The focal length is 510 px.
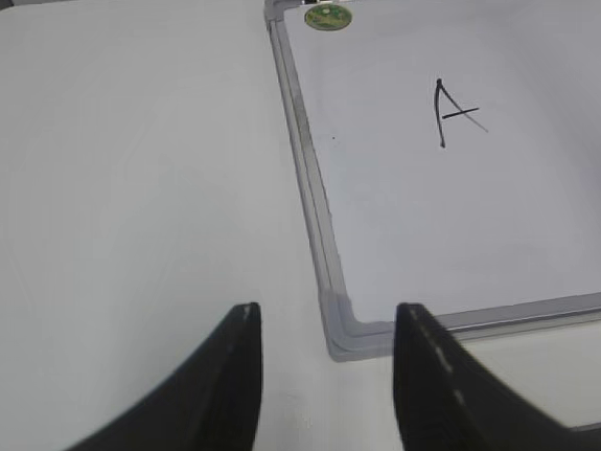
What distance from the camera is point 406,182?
0.437 metres

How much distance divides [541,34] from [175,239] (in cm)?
45.3

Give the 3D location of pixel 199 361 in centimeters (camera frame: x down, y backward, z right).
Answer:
(2.4, -9.2, -1.8)

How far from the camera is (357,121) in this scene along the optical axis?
1.588 ft

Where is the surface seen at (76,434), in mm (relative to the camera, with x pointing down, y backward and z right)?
(129, -329, -138)

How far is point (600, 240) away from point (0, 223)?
478mm

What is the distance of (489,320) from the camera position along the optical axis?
35.9 cm

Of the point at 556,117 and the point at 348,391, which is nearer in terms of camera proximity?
the point at 348,391

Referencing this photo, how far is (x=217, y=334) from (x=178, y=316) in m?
0.286

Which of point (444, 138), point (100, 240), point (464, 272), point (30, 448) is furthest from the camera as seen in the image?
point (444, 138)

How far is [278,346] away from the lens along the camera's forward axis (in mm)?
360

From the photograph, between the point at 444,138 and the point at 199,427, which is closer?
the point at 199,427

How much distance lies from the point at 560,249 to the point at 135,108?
1.329ft

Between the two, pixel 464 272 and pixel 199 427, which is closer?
pixel 199 427

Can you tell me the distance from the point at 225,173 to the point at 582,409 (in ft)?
1.052

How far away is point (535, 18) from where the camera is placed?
1.898 feet

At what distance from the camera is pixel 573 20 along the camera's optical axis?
1.885ft

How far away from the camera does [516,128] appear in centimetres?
47.3

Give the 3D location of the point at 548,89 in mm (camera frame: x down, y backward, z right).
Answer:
(-135, -504, 245)

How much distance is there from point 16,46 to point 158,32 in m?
0.156

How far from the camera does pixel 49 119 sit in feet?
1.655

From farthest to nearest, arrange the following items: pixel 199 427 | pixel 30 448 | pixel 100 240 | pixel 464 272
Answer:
pixel 100 240 → pixel 464 272 → pixel 30 448 → pixel 199 427

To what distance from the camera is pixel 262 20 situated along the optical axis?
60.2 centimetres
